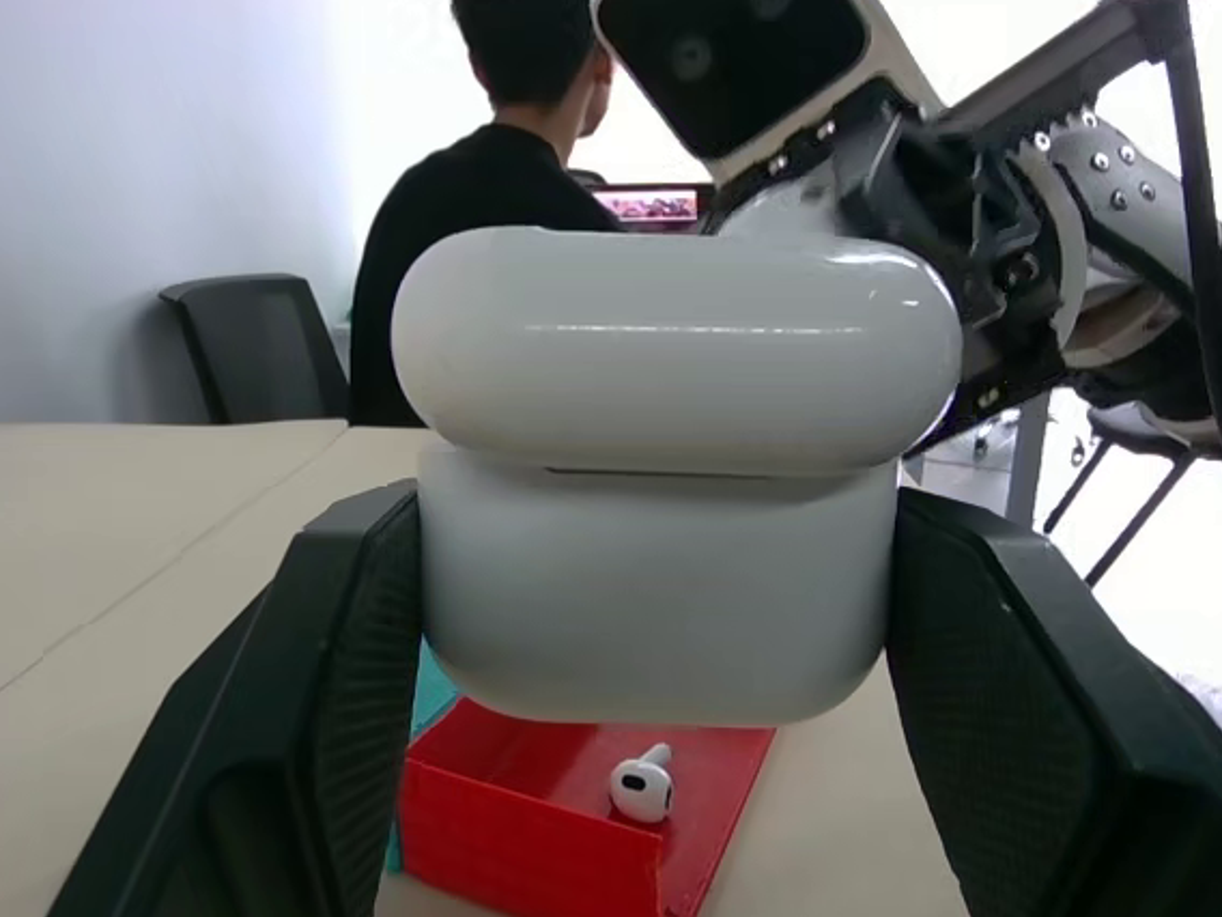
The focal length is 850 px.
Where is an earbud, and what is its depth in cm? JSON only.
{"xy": [640, 784], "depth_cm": 27.7}
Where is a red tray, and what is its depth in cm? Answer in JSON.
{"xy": [515, 829], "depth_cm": 22.9}
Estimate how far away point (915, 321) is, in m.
0.078
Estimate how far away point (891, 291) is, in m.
0.078
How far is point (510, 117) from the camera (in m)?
0.988
